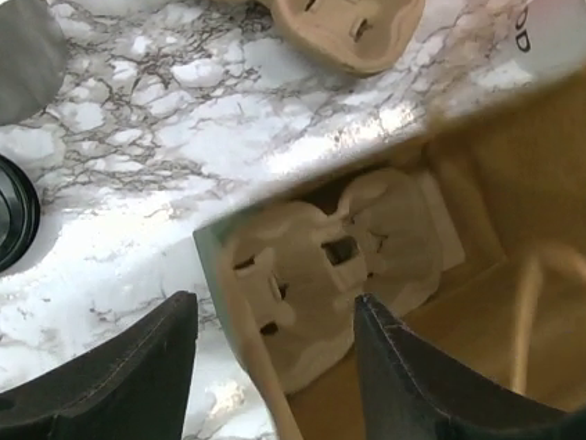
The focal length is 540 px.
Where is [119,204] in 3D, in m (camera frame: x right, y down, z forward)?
(-0.131, -0.012, 0.412)

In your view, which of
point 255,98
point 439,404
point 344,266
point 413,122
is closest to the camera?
point 439,404

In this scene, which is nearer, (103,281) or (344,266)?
(344,266)

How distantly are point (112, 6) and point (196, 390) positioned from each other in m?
0.303

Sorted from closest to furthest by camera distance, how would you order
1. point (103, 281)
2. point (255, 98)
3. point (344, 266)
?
point (344, 266), point (103, 281), point (255, 98)

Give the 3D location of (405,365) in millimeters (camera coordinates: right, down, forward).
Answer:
(18, 24, 89)

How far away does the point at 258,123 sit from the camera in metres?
0.438

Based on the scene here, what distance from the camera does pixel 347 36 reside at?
437 millimetres

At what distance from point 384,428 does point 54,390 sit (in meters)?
0.055

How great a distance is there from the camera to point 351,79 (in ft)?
1.501

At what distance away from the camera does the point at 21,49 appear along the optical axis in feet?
1.064

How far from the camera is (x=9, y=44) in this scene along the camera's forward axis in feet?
1.004

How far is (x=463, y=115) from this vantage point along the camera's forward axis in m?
0.478

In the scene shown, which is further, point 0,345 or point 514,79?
point 514,79

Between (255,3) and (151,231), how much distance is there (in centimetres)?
20.2

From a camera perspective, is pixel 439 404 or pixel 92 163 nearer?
pixel 439 404

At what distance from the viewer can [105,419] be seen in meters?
0.076

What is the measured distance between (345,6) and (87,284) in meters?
0.296

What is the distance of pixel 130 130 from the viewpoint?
1.366 feet

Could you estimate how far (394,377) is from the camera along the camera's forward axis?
0.280ft

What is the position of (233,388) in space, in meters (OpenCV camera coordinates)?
(-0.047, 0.132, 0.423)

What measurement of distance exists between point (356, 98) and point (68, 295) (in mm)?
276

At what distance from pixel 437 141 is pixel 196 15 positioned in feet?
0.723
